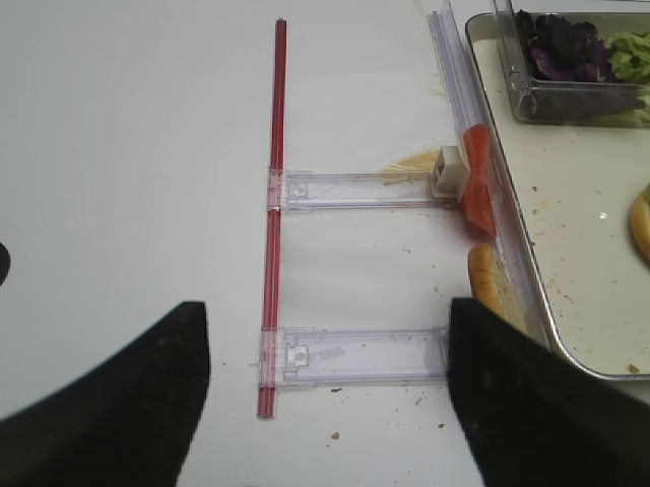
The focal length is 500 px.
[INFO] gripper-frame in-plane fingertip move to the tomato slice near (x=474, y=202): 10.8 centimeters right; 4.9 centimeters down
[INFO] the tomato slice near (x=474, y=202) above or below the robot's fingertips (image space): above
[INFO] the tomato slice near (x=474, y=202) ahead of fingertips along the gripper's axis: 23.4 centimeters
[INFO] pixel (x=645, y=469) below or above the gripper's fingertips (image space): below
